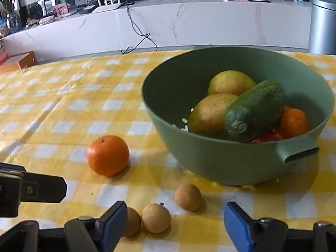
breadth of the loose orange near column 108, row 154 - 4.8 centimetres
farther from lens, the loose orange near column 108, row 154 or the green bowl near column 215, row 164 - the loose orange
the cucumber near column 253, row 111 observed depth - 17.3 centimetres
